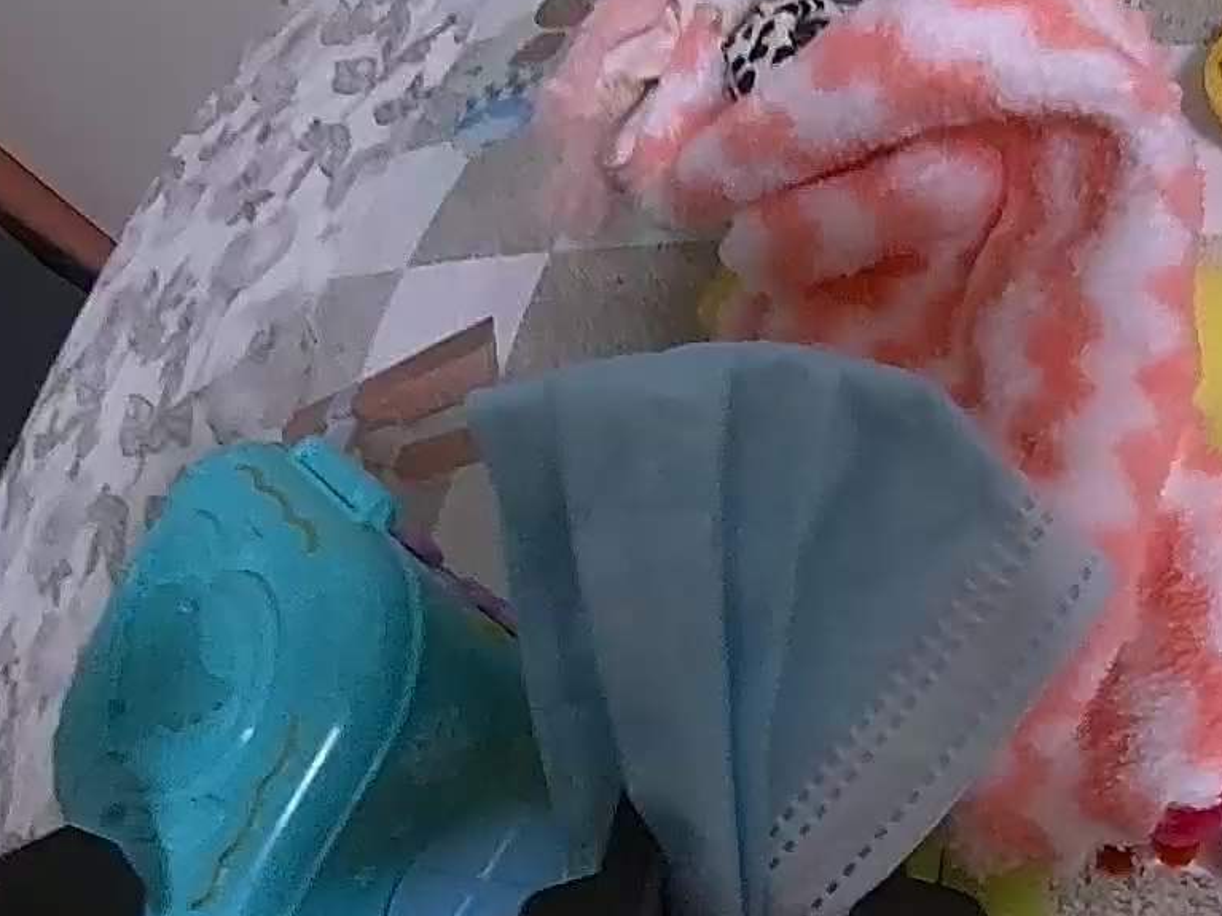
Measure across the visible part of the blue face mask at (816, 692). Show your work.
Real size ≈ 6.1 cm
Opposite edges: (540, 750), (1075, 639)
Size in pixels = √((1075 - 540)² + (750 - 639)²) = 546 px
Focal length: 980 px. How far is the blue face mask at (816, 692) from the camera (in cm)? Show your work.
Depth = focal length × real size / size in pixels = 980 × 6.1 / 546 = 10.9 cm
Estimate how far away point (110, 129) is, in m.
0.946
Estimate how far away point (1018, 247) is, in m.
0.132
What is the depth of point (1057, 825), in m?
0.119
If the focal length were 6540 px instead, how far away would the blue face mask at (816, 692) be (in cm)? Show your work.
Depth = focal length × real size / size in pixels = 6540 × 6.1 / 546 = 73.1 cm
